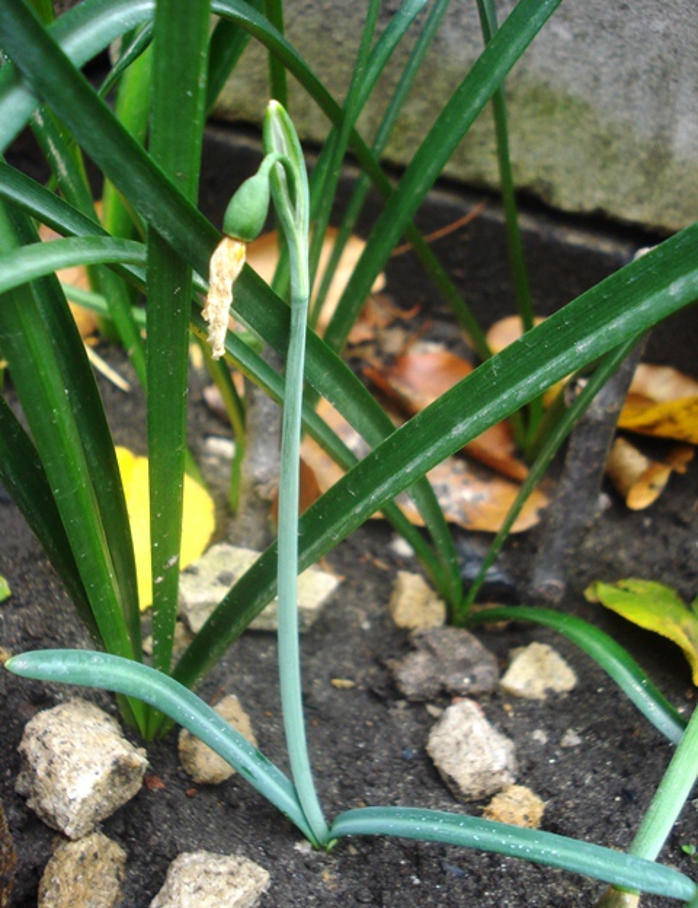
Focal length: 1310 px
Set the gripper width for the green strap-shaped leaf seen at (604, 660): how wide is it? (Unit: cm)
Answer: 0.7 cm
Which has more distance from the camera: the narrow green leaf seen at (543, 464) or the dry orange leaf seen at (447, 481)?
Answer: the dry orange leaf
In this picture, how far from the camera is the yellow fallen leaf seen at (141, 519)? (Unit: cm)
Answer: 37.1 cm
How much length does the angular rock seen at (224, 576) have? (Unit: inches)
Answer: 1.7 in
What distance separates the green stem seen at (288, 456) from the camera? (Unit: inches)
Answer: 10.8 in
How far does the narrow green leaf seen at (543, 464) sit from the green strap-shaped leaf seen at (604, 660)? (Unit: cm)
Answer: 5.6 cm
